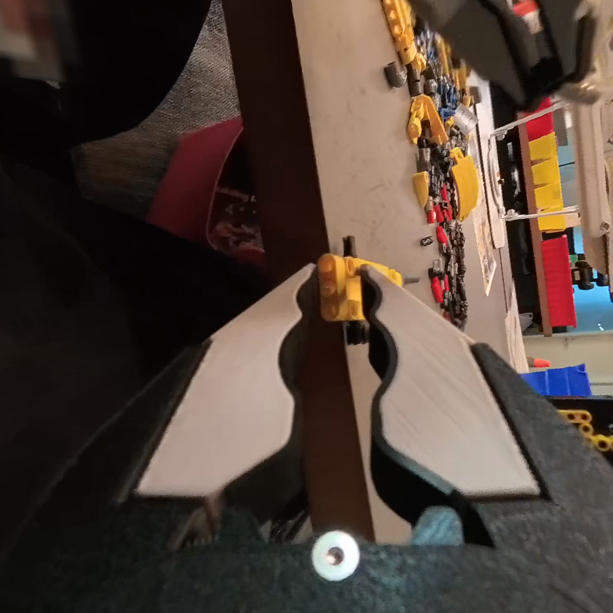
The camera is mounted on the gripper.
Q1. How much greater is the camera distance to the desk seen at column 333, row 82 than to the yellow beam seen at column 340, row 290?
(A) 0.07 m (B) 0.02 m (C) 0.05 m (D) 0.03 m
A1. (D)

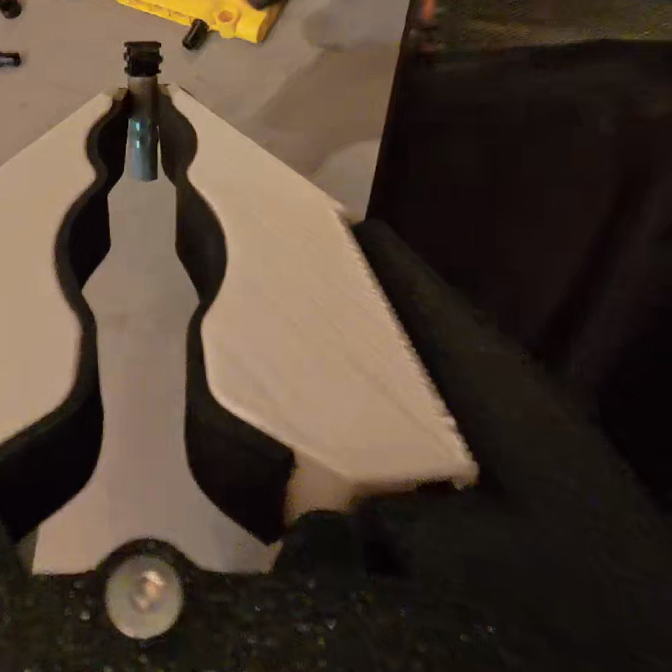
Q2. How much greater is the camera distance to the small grey-and-black plastic pin seen at column 141, row 108 than to the surface at column 579, row 516?
(A) 0.08 m (B) 0.05 m
A2. (B)

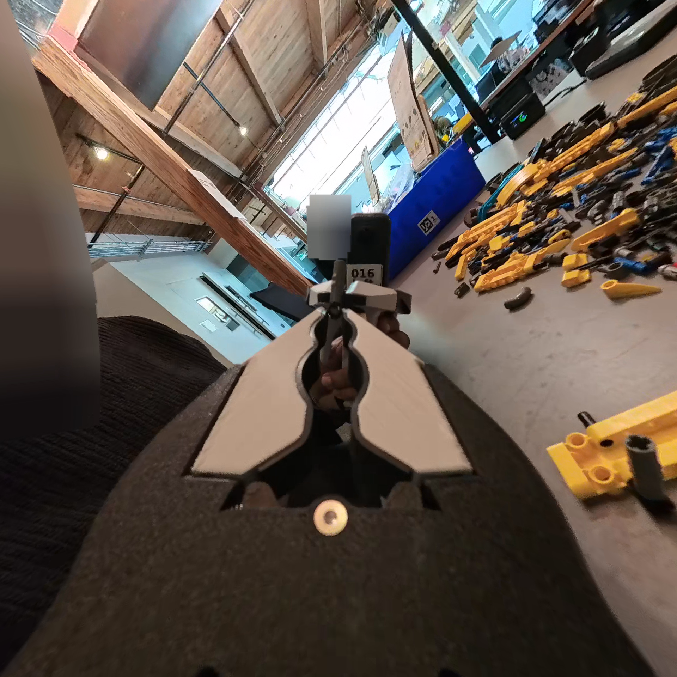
Q3. How much greater is the camera distance to the yellow bracket seen at column 604, row 450 than to the dark tube seen at column 645, row 469? A rough figure will do.
A3. 0.03 m

